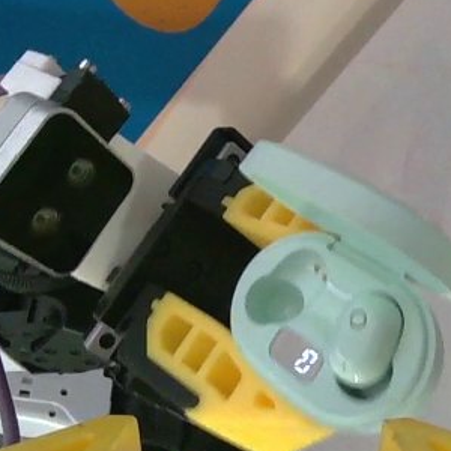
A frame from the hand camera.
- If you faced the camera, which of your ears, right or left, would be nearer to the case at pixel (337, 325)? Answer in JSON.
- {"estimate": "left"}
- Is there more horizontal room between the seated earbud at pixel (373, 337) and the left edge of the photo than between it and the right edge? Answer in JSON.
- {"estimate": "yes"}
